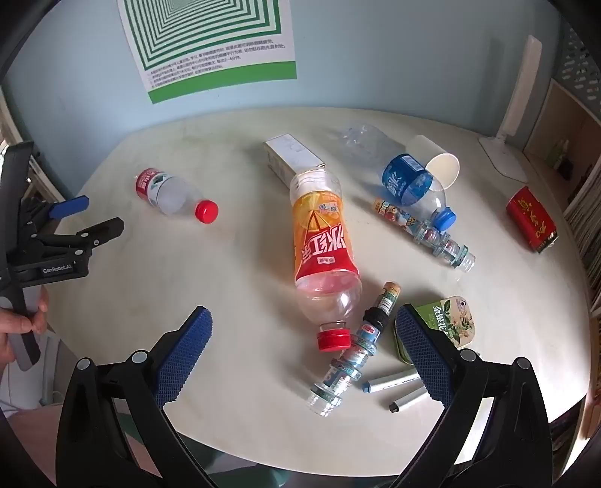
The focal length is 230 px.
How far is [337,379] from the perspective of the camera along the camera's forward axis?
192 mm

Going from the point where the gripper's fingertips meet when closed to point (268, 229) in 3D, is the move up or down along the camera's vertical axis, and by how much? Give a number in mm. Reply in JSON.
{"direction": "up", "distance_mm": 60}

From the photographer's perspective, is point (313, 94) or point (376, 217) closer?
point (376, 217)

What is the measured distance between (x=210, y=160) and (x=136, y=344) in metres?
0.373

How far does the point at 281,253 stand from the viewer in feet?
1.018

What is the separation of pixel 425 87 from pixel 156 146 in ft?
2.270

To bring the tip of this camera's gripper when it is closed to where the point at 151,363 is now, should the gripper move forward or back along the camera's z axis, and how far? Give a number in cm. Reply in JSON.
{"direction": "back", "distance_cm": 6.4}

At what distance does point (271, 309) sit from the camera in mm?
267

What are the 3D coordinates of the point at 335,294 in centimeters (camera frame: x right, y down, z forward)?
(2.9, 4.5, 20.9)

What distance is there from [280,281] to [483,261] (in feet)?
1.031

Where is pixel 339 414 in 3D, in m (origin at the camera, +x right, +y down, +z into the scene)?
(0.037, 0.177, 0.195)

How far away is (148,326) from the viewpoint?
0.250m

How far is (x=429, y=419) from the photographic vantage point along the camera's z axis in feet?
0.580

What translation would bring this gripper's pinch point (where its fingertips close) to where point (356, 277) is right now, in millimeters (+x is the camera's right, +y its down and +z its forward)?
(49, -7, 88)

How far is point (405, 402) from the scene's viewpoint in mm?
192

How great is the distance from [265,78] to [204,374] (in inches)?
23.68

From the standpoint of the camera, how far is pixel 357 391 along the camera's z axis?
20.9 centimetres

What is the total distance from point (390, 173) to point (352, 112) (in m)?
0.281

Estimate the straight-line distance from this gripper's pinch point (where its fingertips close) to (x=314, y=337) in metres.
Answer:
0.135

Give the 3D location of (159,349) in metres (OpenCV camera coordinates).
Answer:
(-0.059, 0.042, 0.074)

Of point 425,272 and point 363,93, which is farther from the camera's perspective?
point 363,93

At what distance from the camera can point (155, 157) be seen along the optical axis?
1.493 feet

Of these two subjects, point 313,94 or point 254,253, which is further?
point 313,94

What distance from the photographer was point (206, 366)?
226 mm

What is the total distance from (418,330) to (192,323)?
105 mm

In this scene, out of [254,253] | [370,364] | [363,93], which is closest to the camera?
[370,364]

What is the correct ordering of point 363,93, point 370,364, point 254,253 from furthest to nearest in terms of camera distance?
1. point 363,93
2. point 254,253
3. point 370,364
